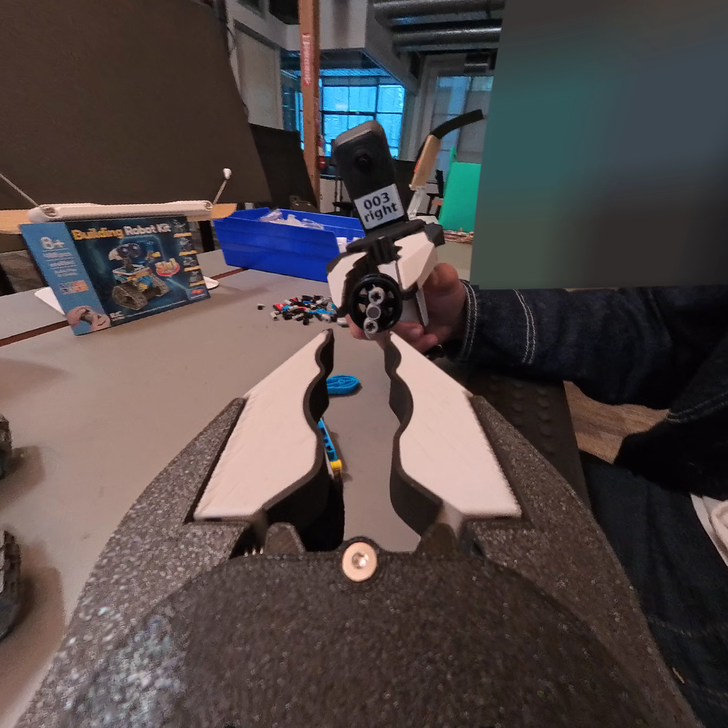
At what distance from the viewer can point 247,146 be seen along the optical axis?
549mm

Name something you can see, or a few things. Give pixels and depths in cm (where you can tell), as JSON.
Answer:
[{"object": "wheel", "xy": [374, 305], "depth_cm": 15.6}, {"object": "blue ring", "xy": [342, 384]}, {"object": "dark sleeve", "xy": [571, 334], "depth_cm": 31.9}, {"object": "blue beam", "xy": [329, 445]}, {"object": "blue bin", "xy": [283, 248], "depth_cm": 61.1}, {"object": "robot kit box", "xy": [118, 272], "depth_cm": 40.3}]

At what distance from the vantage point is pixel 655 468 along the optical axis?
343 mm

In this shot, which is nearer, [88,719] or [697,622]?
[88,719]

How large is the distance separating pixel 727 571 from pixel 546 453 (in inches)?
6.45

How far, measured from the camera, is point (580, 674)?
40 mm

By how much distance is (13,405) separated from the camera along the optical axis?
274 millimetres

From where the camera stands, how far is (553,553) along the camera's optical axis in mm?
56

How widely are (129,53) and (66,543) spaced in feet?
1.919

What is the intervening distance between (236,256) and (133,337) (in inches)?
13.13

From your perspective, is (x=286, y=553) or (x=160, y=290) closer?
(x=286, y=553)

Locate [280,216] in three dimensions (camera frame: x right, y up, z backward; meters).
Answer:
(-0.213, 0.375, -0.776)

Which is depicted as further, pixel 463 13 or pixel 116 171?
pixel 463 13

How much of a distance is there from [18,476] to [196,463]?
25.5 cm

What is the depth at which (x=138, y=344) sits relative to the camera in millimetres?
378

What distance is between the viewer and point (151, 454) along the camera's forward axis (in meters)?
0.240

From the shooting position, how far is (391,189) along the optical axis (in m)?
0.268

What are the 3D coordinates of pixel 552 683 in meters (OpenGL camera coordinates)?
(0.024, -0.041, -0.040)
